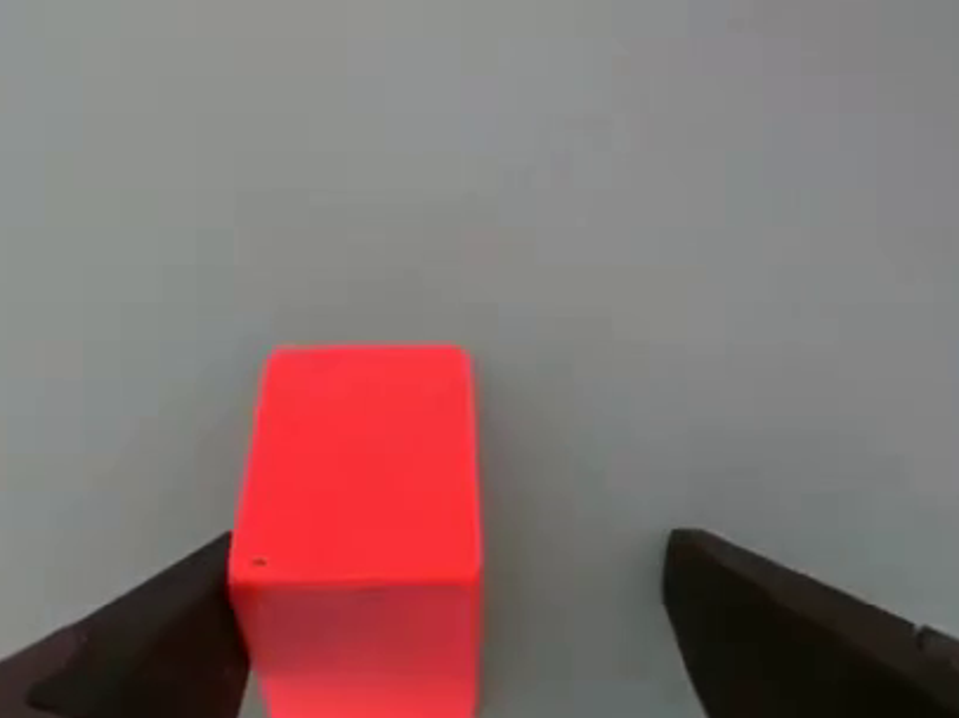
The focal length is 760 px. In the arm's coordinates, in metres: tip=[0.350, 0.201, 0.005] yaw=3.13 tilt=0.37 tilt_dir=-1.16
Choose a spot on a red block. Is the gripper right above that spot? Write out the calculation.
Red block: pixel (364, 511)
Where the gripper would land: (462, 557)
Error right in the picture: about -0.010 m
Error up in the picture: about 0.010 m
Picture right, in the arm's axes = (cos(yaw), sin(yaw)) = (cos(3.13), sin(3.13)) = (-1.000, 0.012)
Picture up, in the arm's axes = (-sin(yaw), cos(yaw)) = (-0.012, -1.000)
Move = error right * picture right + error up * picture up = -0.010 * (-1.000, 0.012) + 0.010 * (-0.012, -1.000) = (0.010, -0.010) m
Goal = tip + move = (0.350, 0.201) + (0.010, -0.010) = (0.360, 0.191) m
Length of the move = sqrt(0.010^2 + (-0.010)^2) = 0.014 m
Lined up (within 0.02 m)? 0.014 < 0.02, so yes
